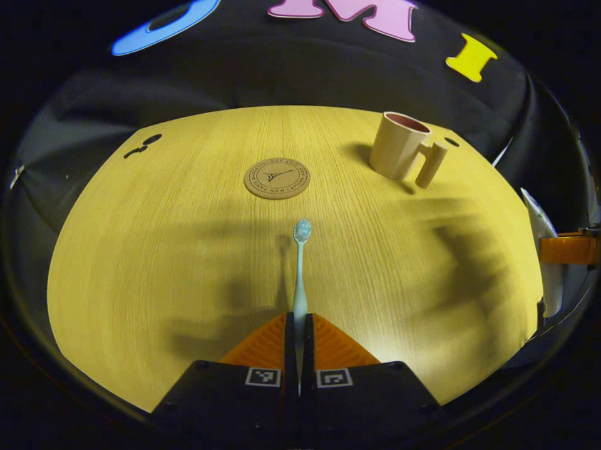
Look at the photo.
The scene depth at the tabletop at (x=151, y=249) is 0.183 metres.
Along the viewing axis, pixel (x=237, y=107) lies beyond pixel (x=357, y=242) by 0.222 metres.
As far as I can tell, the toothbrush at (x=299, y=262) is 0.161 metres from the camera.
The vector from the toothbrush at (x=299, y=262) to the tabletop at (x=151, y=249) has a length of 0.171 metres.
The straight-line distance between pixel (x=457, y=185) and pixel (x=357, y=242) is 0.267 metres.
